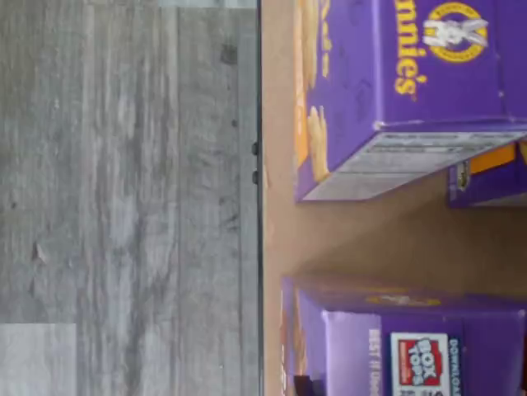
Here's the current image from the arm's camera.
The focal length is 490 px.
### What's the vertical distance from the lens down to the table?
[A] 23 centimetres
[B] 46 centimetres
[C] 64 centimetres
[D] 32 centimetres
[D] 32 centimetres

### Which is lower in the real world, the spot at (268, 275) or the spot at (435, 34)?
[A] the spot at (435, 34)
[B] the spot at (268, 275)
[B] the spot at (268, 275)

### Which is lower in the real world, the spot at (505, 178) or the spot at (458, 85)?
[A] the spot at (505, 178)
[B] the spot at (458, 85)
[A] the spot at (505, 178)

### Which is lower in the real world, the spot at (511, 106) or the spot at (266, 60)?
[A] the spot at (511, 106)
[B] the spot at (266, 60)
[B] the spot at (266, 60)

